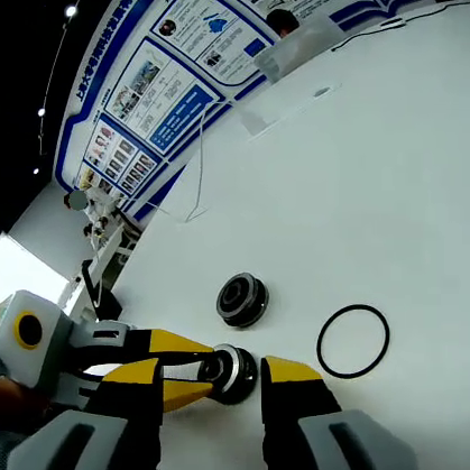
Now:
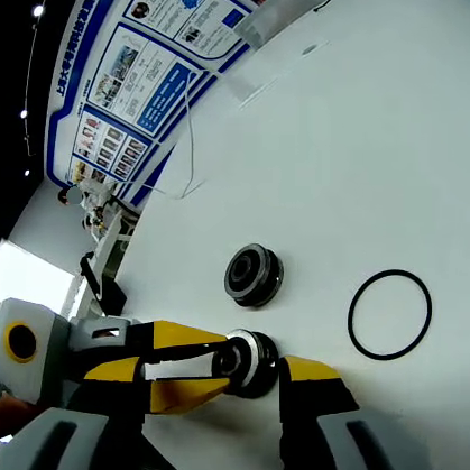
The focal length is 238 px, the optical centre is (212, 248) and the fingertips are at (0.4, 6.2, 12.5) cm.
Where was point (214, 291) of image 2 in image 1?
[206, 310]
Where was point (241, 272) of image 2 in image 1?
[232, 296]
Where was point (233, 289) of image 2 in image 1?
[223, 310]
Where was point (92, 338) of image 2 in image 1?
[93, 337]
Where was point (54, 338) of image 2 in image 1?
[57, 332]
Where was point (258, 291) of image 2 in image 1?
[244, 313]
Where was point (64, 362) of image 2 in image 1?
[63, 356]
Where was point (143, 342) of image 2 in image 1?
[140, 346]
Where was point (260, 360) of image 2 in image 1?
[240, 371]
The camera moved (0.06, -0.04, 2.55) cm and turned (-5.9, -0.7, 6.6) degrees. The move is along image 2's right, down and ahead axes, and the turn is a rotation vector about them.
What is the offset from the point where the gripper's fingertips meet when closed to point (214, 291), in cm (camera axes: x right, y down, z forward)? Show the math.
Match in image 1: (206, 310)
Lens distortion: small
Without the rotation = (206, 310) rotated by (5.9, 0.7, -6.6) degrees = (215, 285)
Shift in y = 285 − 291 = -6 px, too small to triangulate
Depth ≈ 21.8 cm
Right of the camera = (x − centre x) × depth ÷ focal length = (214 − 212) × 21.8 ÷ 238 = 0.2 cm
Down from the camera = (y − centre y) × depth ÷ focal length = (291 − 248) × 21.8 ÷ 238 = 3.9 cm
From the fingertips = (right, down, depth) − fingertips = (0.2, 3.9, 21.8) − (0.4, 6.2, 12.5) = (-0.2, -2.3, 9.3) cm
Between the fingers? no
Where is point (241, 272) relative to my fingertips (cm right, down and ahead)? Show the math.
Match in image 1: (232, 296)
Lens distortion: small
Without the rotation = (232, 296) rotated by (5.9, 0.7, -6.6) degrees = (239, 268)
Shift in y = 268 − 272 = -4 px, too small to triangulate
Depth ≈ 16.5 cm
Right of the camera = (x − centre x) × depth ÷ focal length = (241 − 212) × 16.5 ÷ 238 = 2.0 cm
Down from the camera = (y − centre y) × depth ÷ focal length = (272 − 248) × 16.5 ÷ 238 = 1.7 cm
From the fingertips = (right, down, depth) − fingertips = (2.0, 1.7, 16.5) − (0.4, 6.2, 12.5) = (1.6, -4.5, 4.0) cm
Between the fingers? no
